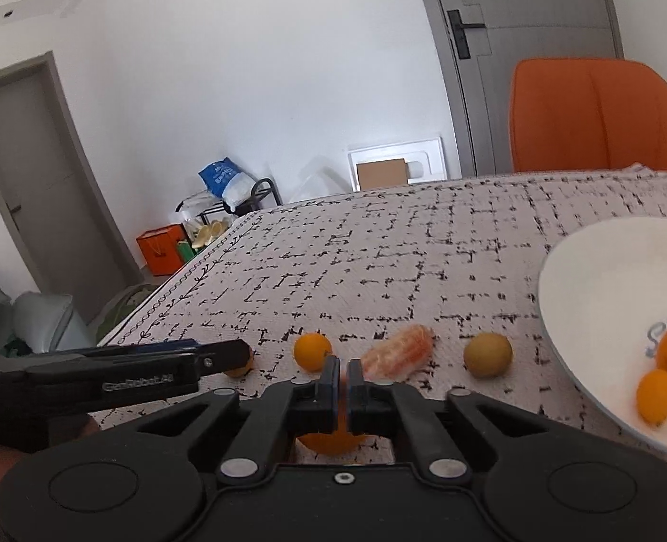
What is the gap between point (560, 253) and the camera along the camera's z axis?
0.642 ft

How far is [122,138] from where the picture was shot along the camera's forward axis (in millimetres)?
2064

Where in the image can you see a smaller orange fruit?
[656, 396]

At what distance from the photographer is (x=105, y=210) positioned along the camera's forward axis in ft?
7.350

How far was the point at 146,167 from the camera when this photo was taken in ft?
7.053

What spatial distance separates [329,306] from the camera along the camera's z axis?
27.9 centimetres

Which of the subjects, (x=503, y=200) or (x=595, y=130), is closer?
(x=503, y=200)

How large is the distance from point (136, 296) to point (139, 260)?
1.166 ft

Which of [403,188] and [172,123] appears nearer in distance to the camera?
[403,188]

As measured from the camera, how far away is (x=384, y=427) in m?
0.089

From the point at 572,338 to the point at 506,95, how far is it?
60.17 inches

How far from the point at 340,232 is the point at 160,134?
2102 mm

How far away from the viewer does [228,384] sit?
0.240m

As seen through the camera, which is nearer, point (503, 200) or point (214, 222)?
point (503, 200)

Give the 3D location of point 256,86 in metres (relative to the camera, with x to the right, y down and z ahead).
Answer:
(-0.405, -0.963, 1.652)

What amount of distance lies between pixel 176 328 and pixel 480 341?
0.889 feet

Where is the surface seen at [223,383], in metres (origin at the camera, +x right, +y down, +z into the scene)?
(-0.080, 0.081, 0.241)

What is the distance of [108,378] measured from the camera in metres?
0.128
